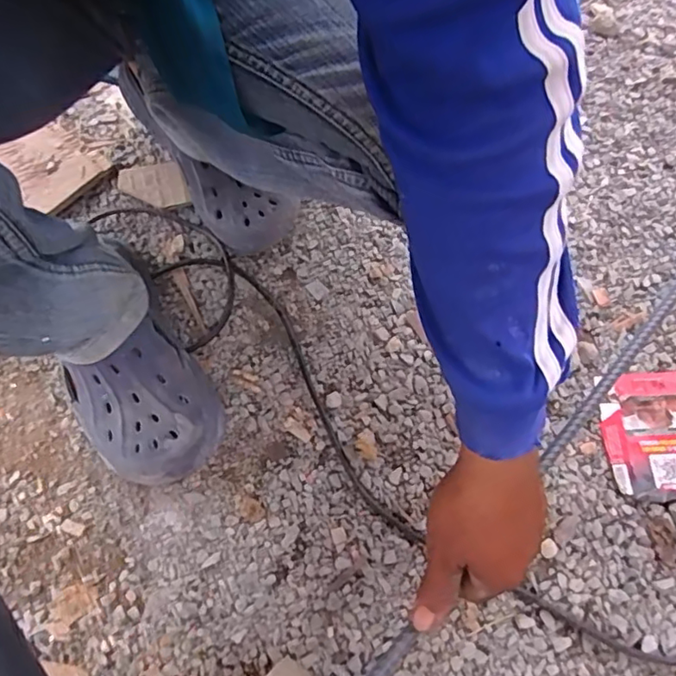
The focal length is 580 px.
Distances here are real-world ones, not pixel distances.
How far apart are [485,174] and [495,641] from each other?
14.96 inches

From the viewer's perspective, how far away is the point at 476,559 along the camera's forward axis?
0.346 metres

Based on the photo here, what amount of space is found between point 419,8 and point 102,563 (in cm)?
48.6

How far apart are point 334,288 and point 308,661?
1.075 feet

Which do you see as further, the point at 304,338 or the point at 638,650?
the point at 304,338

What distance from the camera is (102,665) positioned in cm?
48.0

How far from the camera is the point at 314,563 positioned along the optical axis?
1.634 feet

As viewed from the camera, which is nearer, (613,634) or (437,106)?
(437,106)

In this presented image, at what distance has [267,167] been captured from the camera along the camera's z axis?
50.8 centimetres

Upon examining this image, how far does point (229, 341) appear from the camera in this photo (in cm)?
57.5

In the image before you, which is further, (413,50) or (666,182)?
(666,182)

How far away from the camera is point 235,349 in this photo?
57.2cm

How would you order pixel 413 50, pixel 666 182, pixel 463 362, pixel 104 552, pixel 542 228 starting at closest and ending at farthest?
1. pixel 413 50
2. pixel 542 228
3. pixel 463 362
4. pixel 104 552
5. pixel 666 182

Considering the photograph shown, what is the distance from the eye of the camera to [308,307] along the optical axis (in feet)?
1.928

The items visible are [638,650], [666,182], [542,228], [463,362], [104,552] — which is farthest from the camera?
[666,182]

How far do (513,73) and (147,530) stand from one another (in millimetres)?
461

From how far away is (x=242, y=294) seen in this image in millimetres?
589

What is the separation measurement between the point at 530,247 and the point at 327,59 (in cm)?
16.8

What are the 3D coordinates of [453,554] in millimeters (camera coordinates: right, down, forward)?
(70, 129, 351)

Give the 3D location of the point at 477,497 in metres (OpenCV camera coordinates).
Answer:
(0.081, 0.091, 0.333)

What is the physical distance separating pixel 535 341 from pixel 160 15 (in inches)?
11.87

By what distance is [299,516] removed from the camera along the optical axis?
1.679ft

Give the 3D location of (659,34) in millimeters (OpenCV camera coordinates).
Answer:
(400, -377, 677)
